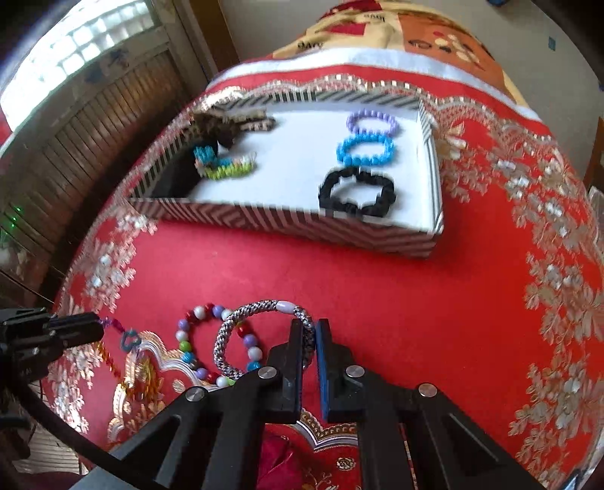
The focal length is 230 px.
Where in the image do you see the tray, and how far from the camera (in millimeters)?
[287, 222], 169 millimeters

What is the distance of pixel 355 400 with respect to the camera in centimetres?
6.9

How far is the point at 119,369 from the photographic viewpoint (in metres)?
0.158

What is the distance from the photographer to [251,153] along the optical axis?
0.255m

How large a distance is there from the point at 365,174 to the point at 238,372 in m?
0.186

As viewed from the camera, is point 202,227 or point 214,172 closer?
point 202,227

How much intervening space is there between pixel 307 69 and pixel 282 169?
25.4 cm

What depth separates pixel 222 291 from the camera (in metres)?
0.176

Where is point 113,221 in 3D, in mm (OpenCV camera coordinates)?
(-301, -73, 271)

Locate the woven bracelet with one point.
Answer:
(260, 307)

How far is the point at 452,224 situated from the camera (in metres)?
0.168

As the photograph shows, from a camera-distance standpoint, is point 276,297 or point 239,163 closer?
point 276,297

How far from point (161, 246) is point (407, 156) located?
0.913 ft

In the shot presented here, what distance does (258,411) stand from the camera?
0.203 ft

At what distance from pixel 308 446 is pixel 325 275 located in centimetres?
12.0

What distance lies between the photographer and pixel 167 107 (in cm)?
46.1

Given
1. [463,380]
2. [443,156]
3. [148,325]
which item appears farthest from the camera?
[443,156]

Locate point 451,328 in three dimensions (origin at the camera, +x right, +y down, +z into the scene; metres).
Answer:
(0.101, 0.042, 0.132)

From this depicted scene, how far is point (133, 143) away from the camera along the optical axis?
1.366 ft
